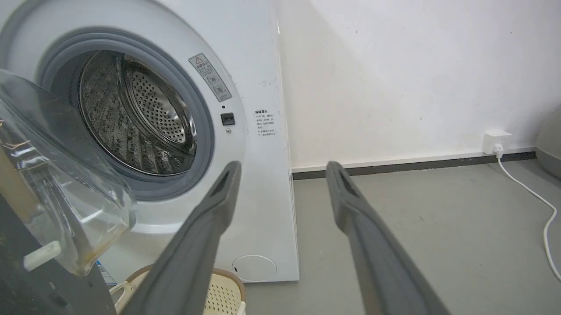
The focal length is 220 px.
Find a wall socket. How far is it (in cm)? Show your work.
Location: (497, 137)
Opposite edges: (482, 142), (509, 142)
Apparent size = 509 - 482 = 27 px
Physical size ≈ 11.4 cm
Depth = focal length × physical size / apparent size = 220 × 11.4 / 27 = 92.9 cm
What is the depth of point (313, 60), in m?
0.766
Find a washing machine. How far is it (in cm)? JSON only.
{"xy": [162, 68], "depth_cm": 34.6}
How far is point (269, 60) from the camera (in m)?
0.322
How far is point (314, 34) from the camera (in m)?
0.724
